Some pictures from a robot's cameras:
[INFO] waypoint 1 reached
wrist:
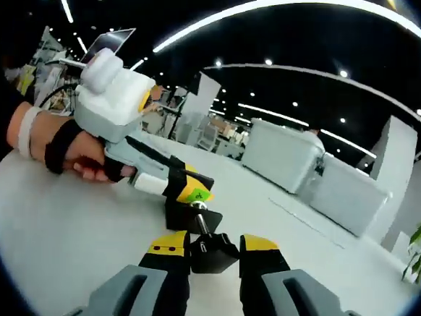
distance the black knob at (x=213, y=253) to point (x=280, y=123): 513 cm.
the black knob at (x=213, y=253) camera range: 9 cm.
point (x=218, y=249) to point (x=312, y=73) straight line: 332 cm.
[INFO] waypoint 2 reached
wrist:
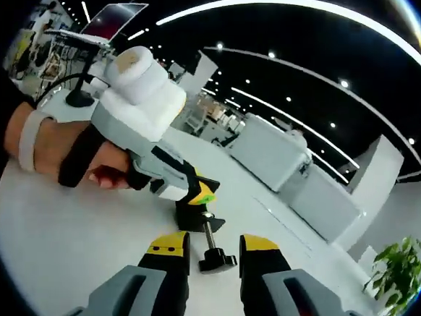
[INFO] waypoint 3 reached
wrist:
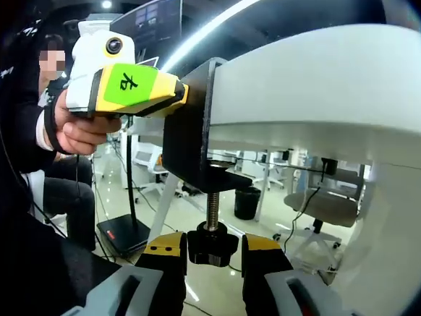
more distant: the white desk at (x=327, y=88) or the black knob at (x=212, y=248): The black knob.
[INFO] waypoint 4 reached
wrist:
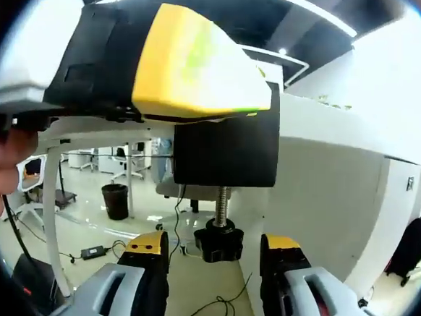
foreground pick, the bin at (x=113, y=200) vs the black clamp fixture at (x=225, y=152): The black clamp fixture.
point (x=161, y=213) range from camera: 141 cm.
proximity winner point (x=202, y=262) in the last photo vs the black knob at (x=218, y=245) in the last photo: The black knob at (x=218, y=245) in the last photo.
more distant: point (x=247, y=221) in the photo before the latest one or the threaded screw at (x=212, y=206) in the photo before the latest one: Point (x=247, y=221) in the photo before the latest one.
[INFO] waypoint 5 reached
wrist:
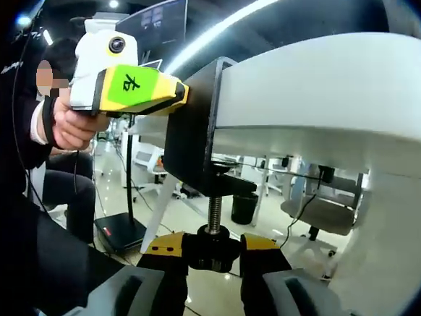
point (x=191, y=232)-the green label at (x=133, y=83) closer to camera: The green label at (x=133, y=83).
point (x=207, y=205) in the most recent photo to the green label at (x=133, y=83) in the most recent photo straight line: 182 cm.
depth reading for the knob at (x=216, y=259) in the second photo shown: 12 cm.
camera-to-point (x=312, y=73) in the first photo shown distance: 215 cm.
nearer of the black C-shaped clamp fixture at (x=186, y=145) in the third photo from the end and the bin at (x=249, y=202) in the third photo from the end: The black C-shaped clamp fixture.
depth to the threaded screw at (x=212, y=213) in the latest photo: 9 cm.
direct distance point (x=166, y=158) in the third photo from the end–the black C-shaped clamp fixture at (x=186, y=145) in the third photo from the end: 3 cm.
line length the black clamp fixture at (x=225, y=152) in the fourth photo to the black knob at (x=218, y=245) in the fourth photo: 6 cm.
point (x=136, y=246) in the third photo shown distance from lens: 74 cm.
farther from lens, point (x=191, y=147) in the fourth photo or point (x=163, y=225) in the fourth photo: Point (x=163, y=225) in the fourth photo.
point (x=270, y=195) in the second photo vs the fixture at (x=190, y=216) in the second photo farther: Point (x=270, y=195) in the second photo.
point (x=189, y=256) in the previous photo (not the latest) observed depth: 83 cm.
